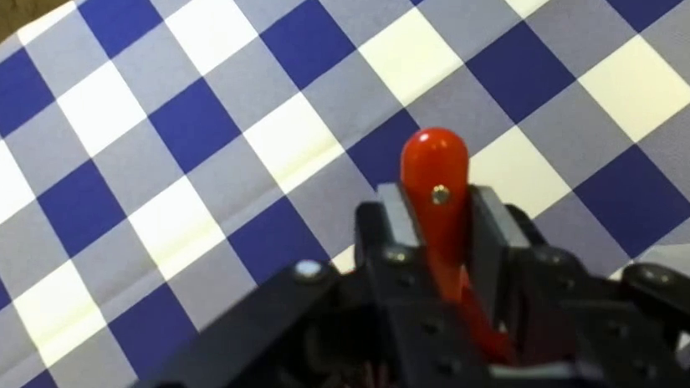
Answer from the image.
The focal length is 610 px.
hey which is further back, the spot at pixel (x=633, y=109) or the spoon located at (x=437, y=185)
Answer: the spot at pixel (x=633, y=109)
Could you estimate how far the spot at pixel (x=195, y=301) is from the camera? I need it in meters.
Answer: 0.331m
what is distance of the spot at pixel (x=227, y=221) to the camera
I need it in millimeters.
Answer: 336mm
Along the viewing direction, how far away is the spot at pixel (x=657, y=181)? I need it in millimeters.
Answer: 317mm
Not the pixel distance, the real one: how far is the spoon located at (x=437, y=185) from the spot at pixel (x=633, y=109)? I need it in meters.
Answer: 0.215m
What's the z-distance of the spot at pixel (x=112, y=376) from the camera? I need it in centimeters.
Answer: 33.0cm
